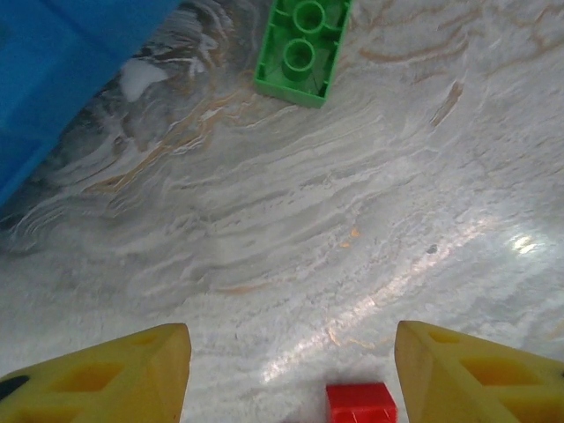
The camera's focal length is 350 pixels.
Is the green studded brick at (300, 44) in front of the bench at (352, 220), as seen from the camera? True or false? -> true
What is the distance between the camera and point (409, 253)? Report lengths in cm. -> about 17.5cm
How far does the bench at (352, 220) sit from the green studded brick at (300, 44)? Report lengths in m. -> about 0.084m
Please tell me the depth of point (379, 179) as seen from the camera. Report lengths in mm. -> about 171mm
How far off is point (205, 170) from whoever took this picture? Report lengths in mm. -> about 168mm
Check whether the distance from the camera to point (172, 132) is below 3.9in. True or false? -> false
